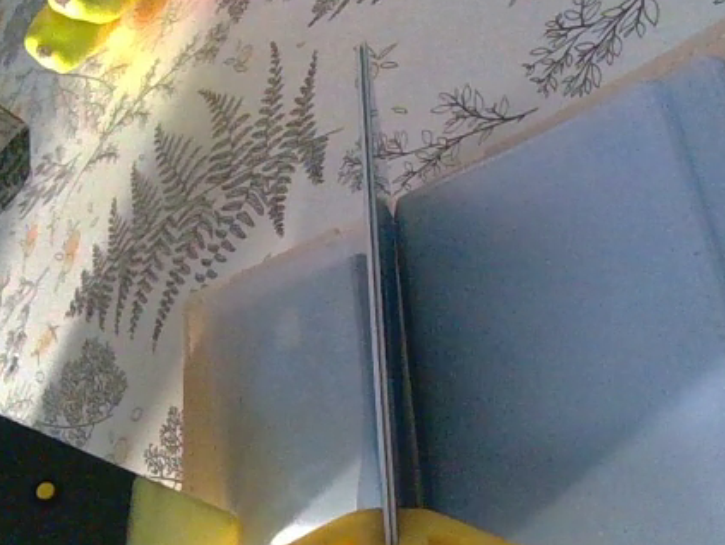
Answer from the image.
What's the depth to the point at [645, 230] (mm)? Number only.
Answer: 108
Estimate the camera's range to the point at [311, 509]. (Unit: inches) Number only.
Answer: 5.6
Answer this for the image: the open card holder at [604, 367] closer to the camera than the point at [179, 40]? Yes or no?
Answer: Yes
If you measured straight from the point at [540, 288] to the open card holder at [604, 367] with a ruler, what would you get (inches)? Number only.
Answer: 0.7
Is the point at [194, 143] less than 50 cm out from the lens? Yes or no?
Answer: Yes
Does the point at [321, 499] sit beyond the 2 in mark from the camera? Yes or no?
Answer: Yes
